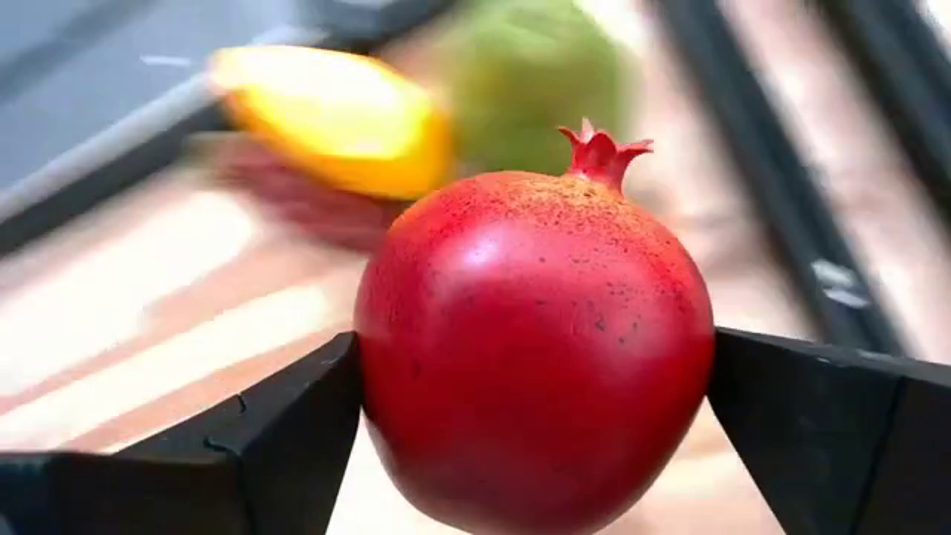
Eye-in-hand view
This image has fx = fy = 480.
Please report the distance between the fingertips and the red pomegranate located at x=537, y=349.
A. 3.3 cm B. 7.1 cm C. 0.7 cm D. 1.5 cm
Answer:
A
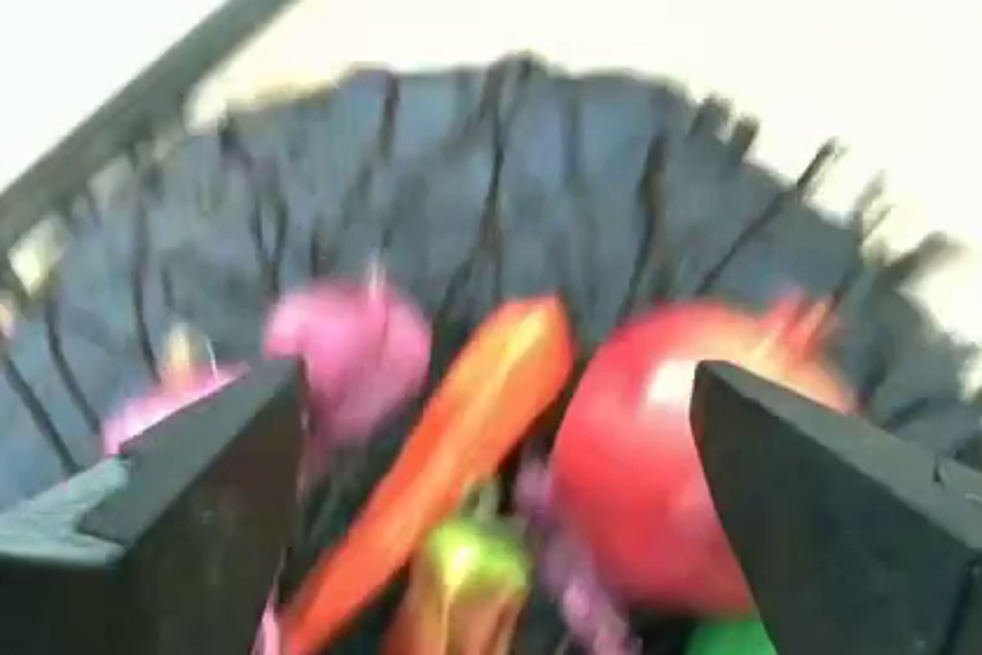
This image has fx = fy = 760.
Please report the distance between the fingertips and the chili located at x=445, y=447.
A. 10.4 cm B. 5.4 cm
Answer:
A
